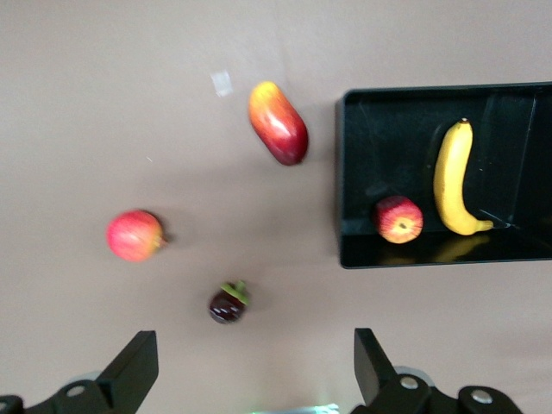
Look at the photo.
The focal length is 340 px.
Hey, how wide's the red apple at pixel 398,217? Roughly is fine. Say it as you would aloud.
three inches
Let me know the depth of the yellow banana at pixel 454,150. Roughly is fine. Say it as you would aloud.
nineteen inches
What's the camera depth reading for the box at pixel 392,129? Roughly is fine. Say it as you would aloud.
twenty inches
